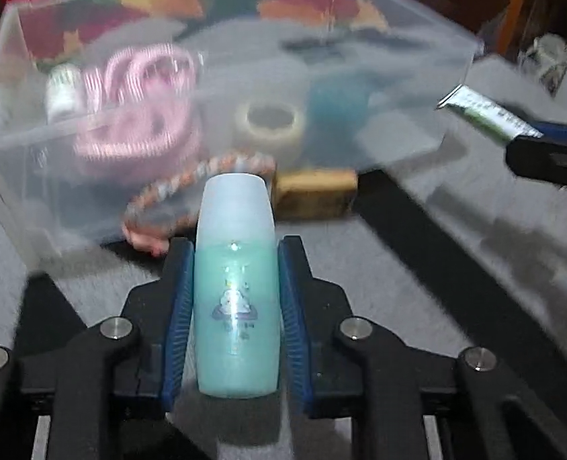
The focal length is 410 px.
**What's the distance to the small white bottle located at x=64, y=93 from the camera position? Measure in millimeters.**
205

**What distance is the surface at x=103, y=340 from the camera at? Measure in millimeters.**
76

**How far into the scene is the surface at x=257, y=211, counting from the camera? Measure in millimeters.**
127

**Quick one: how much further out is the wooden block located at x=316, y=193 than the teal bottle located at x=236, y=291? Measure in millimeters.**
81

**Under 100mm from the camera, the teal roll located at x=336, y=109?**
No.

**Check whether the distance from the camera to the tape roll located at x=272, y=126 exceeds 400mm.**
No.

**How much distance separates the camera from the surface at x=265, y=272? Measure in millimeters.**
117

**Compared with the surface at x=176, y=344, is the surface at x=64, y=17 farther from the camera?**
Yes.

